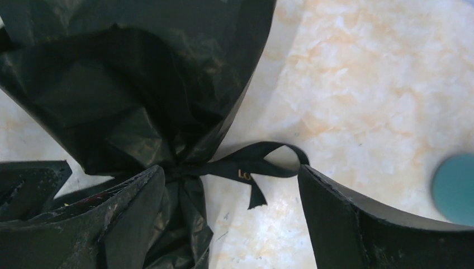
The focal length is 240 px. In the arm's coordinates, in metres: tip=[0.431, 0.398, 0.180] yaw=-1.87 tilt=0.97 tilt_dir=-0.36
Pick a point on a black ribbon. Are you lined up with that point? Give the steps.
Black ribbon: at (242, 163)
Where the gripper would land if it went straight down: (223, 165)
Gap right in the picture ~ 0.022 m
Gap up in the picture ~ 0.001 m
Picture right, in the arm's axes = (cos(yaw), sin(yaw)) = (cos(-1.87), sin(-1.87)) = (-0.295, -0.956)
Picture up, in the arm's axes = (-sin(yaw), cos(yaw)) = (0.956, -0.295)
Move = gap right * picture right + gap up * picture up = 0.022 * (-0.295, -0.956) + 0.001 * (0.956, -0.295) = (-0.006, -0.021) m
New position = tip + move = (0.431, 0.398) + (-0.006, -0.021) = (0.425, 0.377) m
Distance to move = sqrt((-0.006)**2 + (-0.021)**2) = 0.022 m
Lined up (within 0.02 m)? 0.022 >= 0.02, so no
